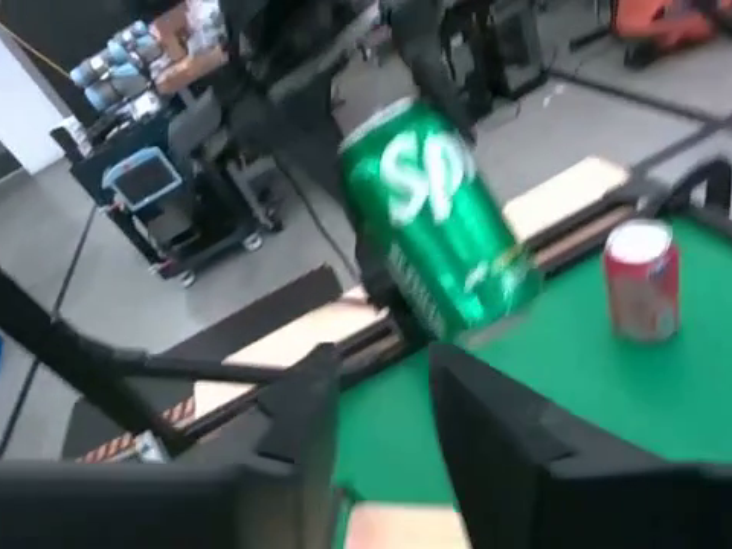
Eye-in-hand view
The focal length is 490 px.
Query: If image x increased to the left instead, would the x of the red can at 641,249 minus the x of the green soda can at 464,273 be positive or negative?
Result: negative
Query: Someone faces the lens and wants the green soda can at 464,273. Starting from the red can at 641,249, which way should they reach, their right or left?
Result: right
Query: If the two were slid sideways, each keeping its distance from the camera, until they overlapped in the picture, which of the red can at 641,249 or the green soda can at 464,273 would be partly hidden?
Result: the red can
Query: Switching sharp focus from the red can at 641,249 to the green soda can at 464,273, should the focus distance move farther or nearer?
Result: nearer
